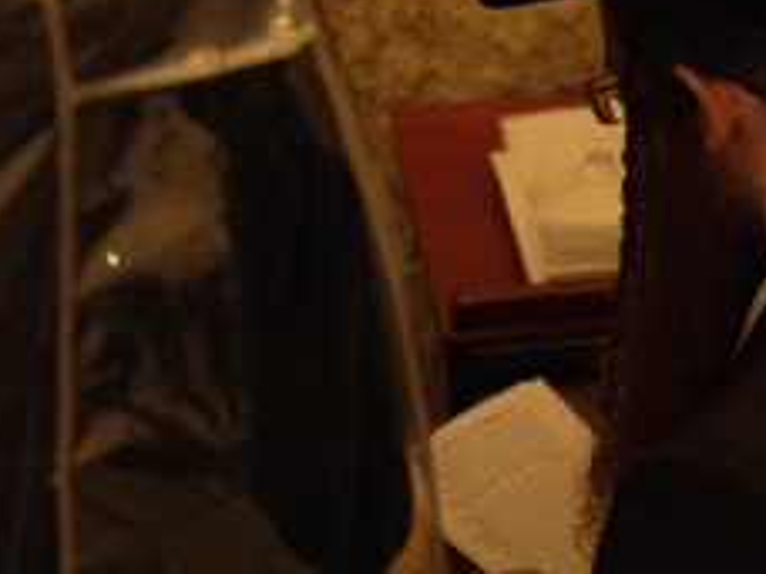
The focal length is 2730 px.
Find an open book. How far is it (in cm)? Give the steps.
Pixel: (562, 193)
Edge pixels: (549, 112), (576, 276)
Apparent size = √((576 − 549)² + (276 − 112)²) = 166 px
True size ≈ 14.1 cm
Depth = focal length × true size ÷ apparent size = 2730 × 14.1 ÷ 166 = 231.9 cm
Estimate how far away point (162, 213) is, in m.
1.27
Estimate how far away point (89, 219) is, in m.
1.27
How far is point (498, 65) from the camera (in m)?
2.47
